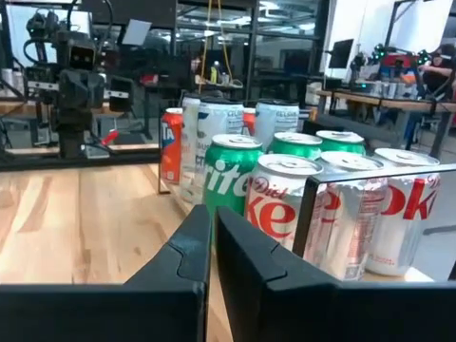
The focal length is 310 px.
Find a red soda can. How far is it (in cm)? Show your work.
Location: (173, 117)
Edge pixels: (171, 181), (172, 108)
Apparent size = sqrt((172 - 171)^2 + (181 - 108)^2) = 73 px
True size: about 12.1 cm
Distance from the camera = focal length * true size / apparent size = 310 * 12.1 / 73 = 51.4 cm
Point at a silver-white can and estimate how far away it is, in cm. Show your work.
Location: (276, 112)
Edge pixels: (255, 124), (296, 124)
Apparent size = 296 - 255 = 41 px
True size: about 5.2 cm
Distance from the camera = focal length * true size / apparent size = 310 * 5.2 / 41 = 39.3 cm
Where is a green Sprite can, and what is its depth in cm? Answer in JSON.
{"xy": [234, 152], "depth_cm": 30.5}
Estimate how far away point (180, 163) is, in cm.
50.8
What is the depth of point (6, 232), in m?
0.428
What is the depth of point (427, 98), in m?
2.893
